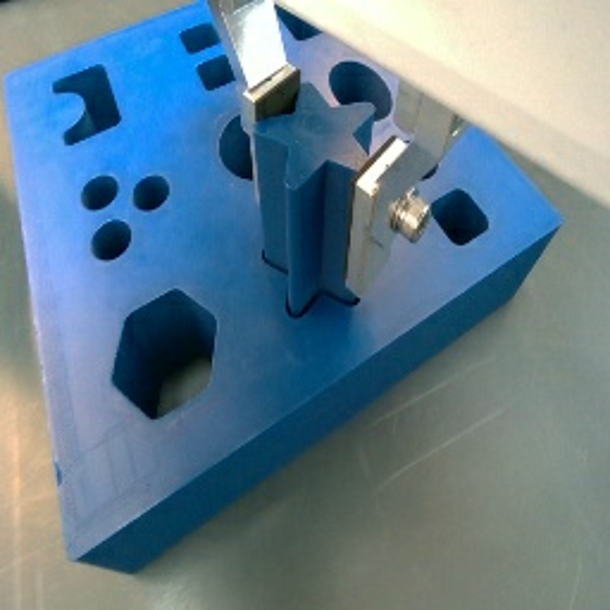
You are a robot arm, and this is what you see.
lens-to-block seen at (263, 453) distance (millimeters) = 147
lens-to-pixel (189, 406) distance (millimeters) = 135
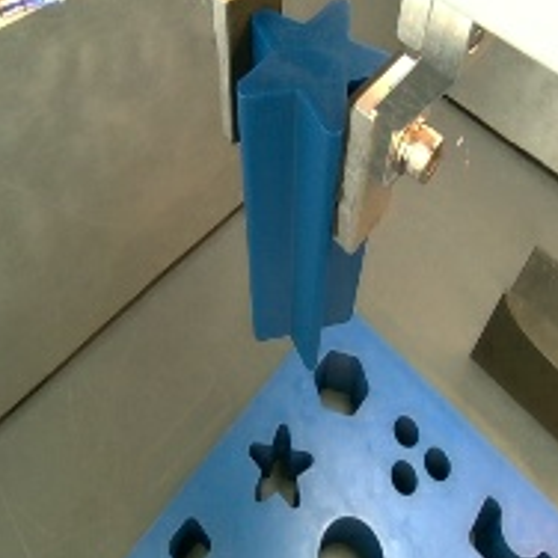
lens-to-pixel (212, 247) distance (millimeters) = 481
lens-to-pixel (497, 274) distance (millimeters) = 481
